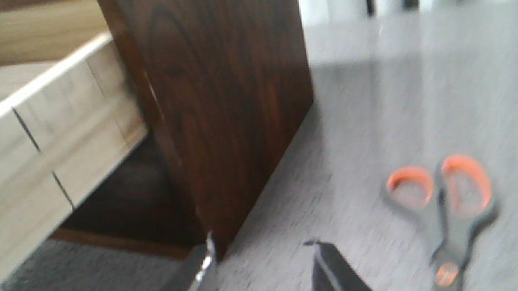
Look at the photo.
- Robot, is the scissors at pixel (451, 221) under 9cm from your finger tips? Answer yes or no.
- No
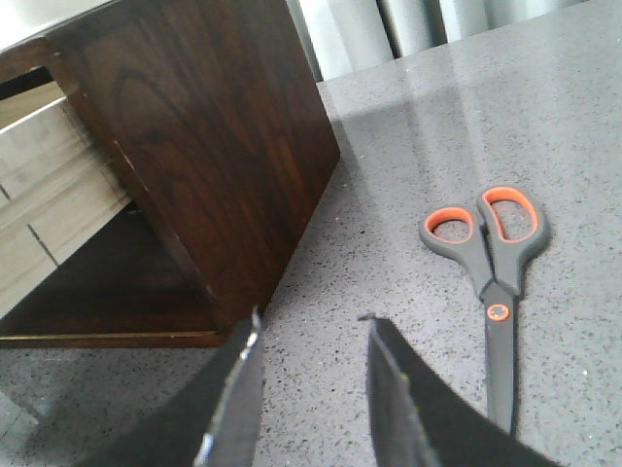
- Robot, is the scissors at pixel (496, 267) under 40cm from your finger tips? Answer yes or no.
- Yes
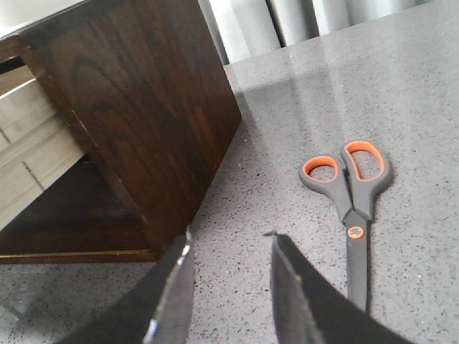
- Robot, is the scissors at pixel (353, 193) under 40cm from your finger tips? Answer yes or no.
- Yes
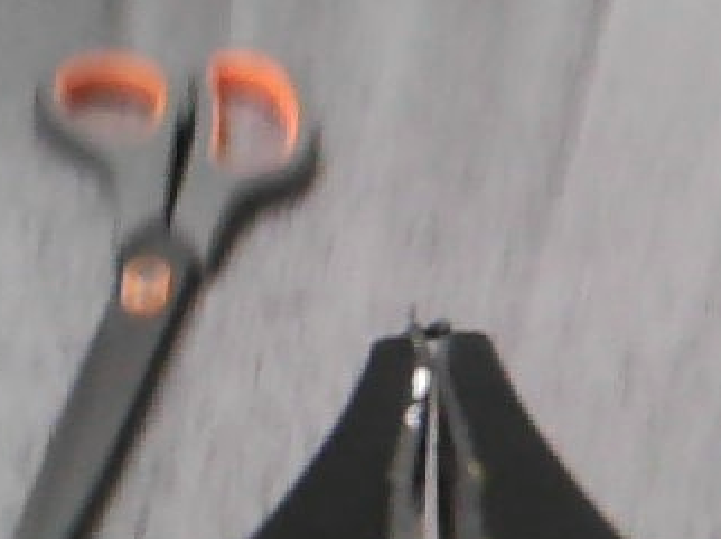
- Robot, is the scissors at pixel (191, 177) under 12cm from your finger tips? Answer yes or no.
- No
